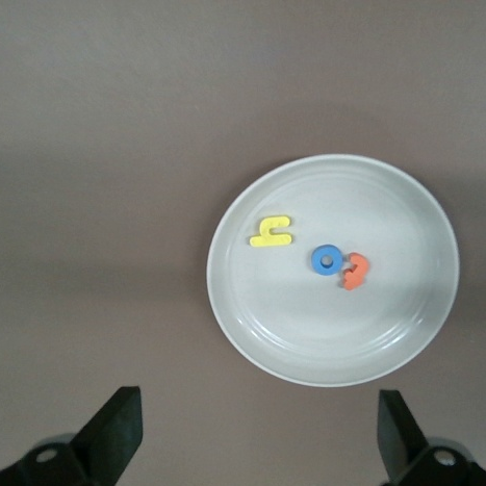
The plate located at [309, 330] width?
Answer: 19.7 centimetres
